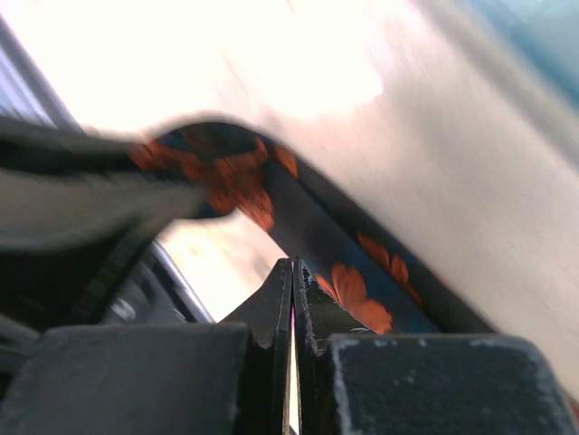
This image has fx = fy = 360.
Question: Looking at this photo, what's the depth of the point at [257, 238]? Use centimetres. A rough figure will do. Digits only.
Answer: 20

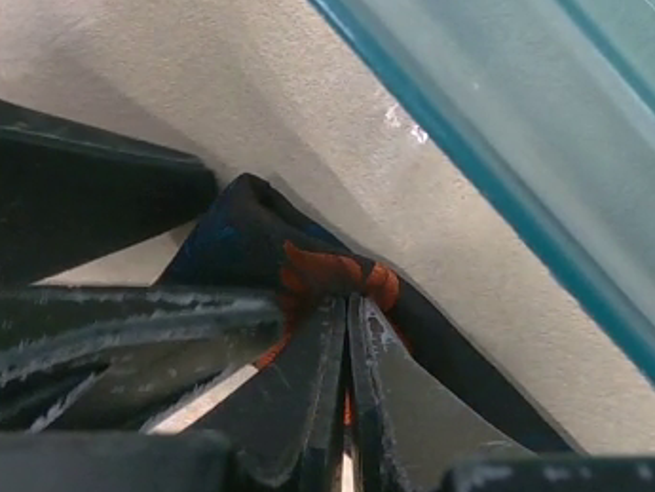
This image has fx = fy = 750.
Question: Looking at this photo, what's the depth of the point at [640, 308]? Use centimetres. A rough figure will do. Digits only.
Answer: 14

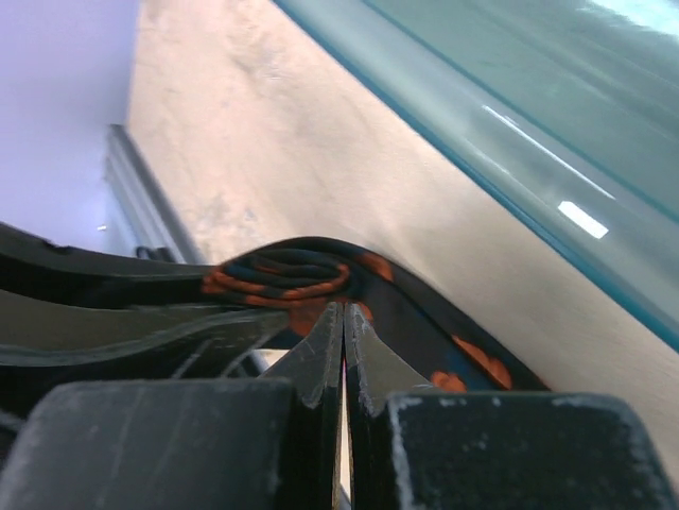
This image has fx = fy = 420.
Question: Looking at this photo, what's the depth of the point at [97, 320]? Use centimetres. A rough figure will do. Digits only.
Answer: 11

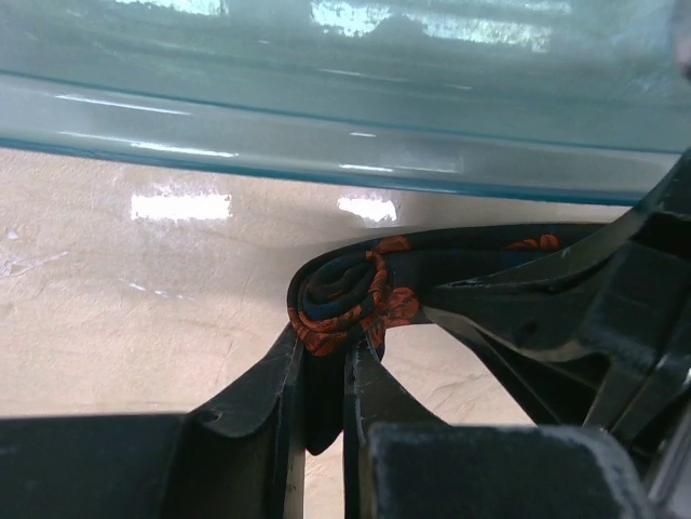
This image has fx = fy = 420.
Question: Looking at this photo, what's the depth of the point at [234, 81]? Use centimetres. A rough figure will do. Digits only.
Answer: 15

